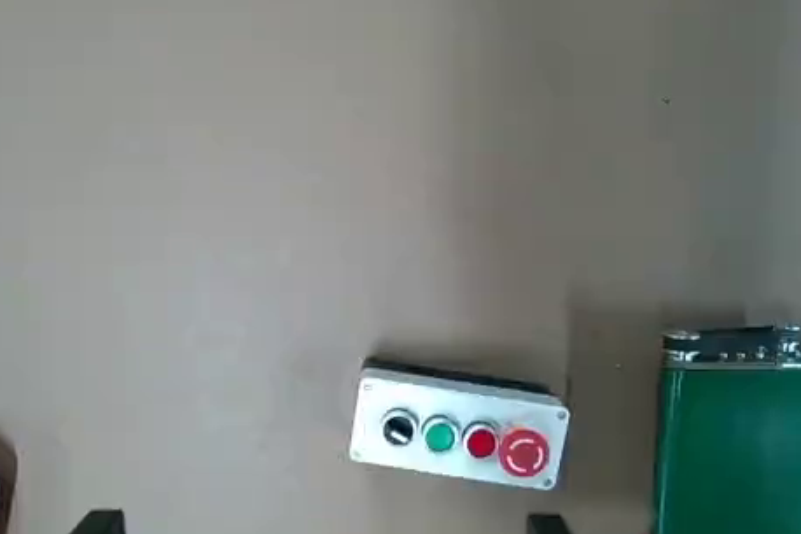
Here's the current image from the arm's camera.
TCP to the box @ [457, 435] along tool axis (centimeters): 37.4
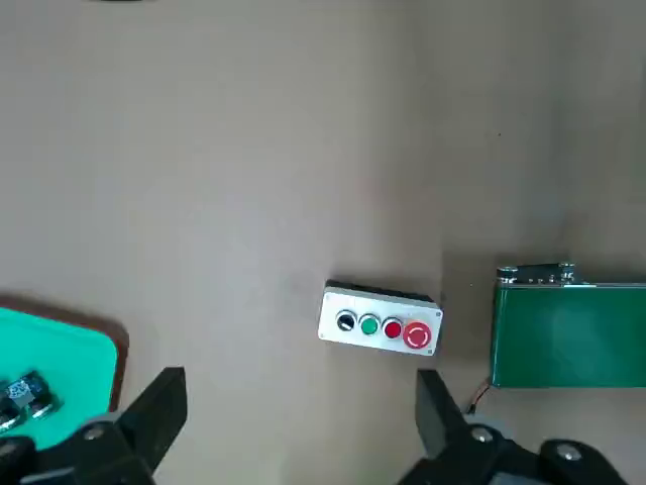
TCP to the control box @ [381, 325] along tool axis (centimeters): 38.6
